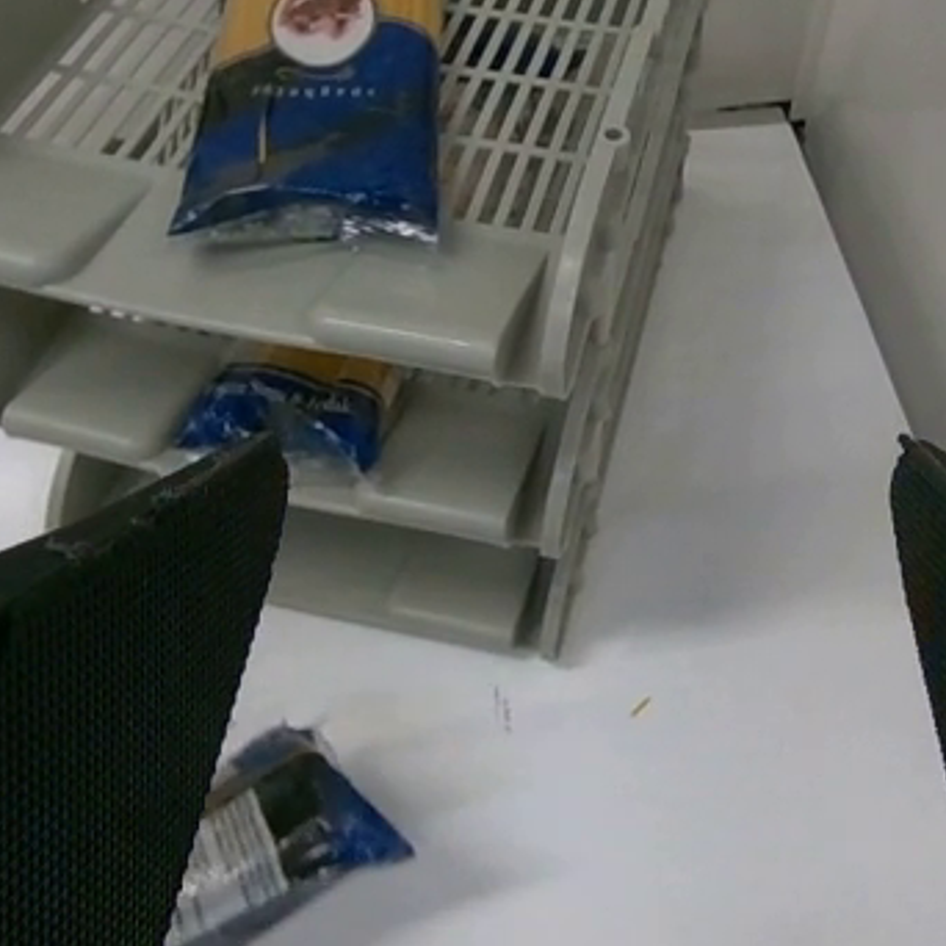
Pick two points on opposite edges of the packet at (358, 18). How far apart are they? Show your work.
True size ~ 7.9 cm
Endpoints: (226, 16), (442, 20)
Size in pixels = sqrt((442 - 226)**2 + (20 - 16)**2) = 216 px
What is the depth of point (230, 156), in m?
0.350
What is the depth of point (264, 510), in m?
0.142
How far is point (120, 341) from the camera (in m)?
0.456
